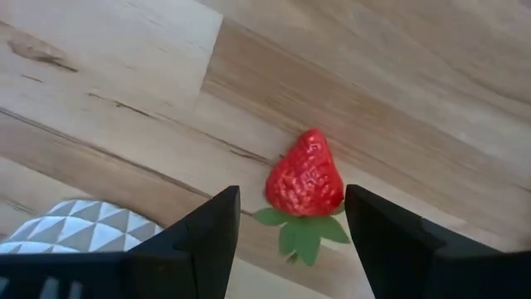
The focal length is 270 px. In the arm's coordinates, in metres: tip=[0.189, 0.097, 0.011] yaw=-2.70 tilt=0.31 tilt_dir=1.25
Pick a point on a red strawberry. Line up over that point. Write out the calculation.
Red strawberry: pixel (304, 183)
Spot straight below the gripper: (297, 192)
Error right in the image ≈ 0.003 m
Error up in the image ≈ 0.003 m
Image right, in the arm's axes = (cos(yaw), sin(yaw)) = (cos(-2.70), sin(-2.70)) = (-0.904, -0.427)
Image up, in the arm's axes = (-sin(yaw), cos(yaw)) = (0.427, -0.904)
Move = error right * image right + error up * image up = 0.003 * (-0.904, -0.427) + 0.003 * (0.427, -0.904) = (-0.001, -0.004) m
Target = tip + move = (0.189, 0.097) + (-0.001, -0.004) = (0.188, 0.093) m
Distance to move = sqrt((-0.001)^2 + (-0.004)^2) = 0.004 m
Already lined up (within 0.02 m)? 0.004 < 0.02, so yes
